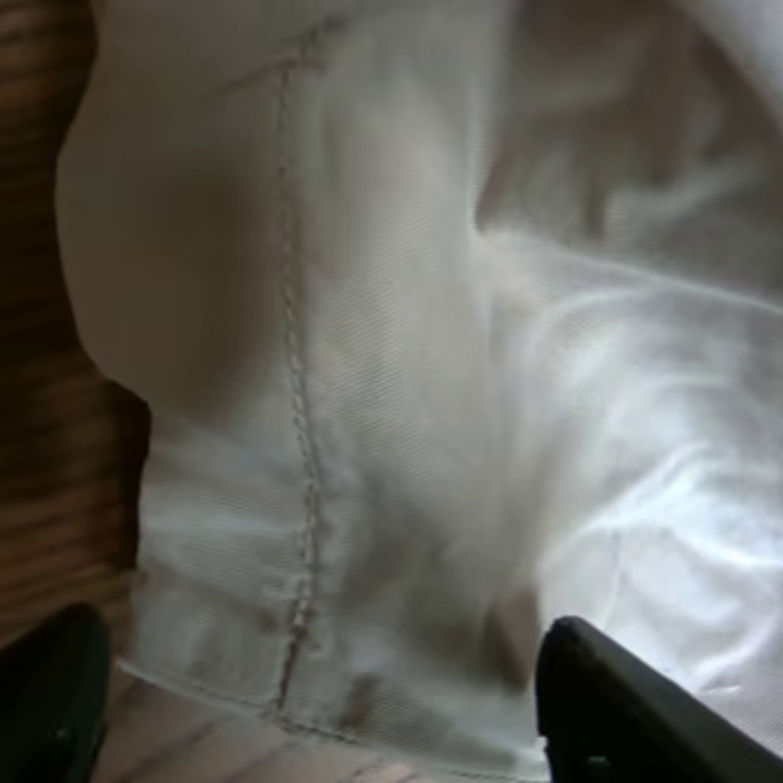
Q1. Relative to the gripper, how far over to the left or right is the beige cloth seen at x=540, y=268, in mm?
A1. right by 34 mm

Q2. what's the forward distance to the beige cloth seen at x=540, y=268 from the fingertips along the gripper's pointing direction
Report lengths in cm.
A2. 3.9 cm

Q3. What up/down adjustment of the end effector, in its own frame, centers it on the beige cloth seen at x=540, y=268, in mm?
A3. up by 41 mm

